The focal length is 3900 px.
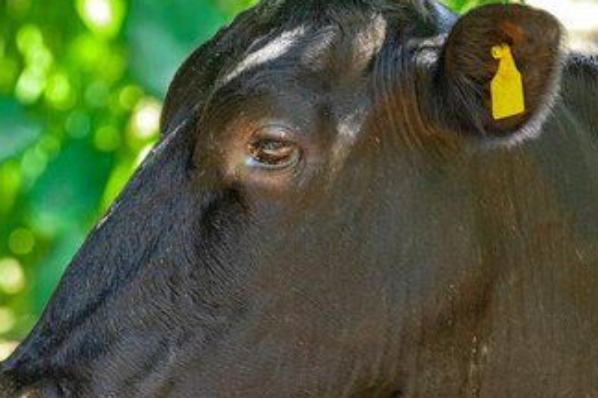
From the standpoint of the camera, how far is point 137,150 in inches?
535

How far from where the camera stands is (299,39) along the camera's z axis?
5903mm

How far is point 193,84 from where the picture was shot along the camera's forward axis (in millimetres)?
6127

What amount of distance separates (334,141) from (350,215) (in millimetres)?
115

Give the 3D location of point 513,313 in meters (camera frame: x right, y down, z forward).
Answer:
(0.33, 0.18, 5.97)

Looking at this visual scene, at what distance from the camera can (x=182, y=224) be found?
19.1 feet

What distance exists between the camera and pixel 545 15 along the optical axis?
5.52 metres

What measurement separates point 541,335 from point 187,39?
6.53 metres

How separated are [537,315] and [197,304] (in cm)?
55

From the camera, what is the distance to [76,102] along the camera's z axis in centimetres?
1392

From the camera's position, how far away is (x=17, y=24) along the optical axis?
564 inches

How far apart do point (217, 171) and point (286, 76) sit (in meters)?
0.17

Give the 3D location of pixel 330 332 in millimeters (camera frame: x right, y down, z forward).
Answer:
(47, 200, 5850)

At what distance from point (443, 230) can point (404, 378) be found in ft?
0.94

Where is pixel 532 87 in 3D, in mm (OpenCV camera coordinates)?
(333, -159, 5586)

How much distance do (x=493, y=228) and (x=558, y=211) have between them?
0.11m

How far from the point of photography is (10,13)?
14.4 m

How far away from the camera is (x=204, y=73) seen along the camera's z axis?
241 inches
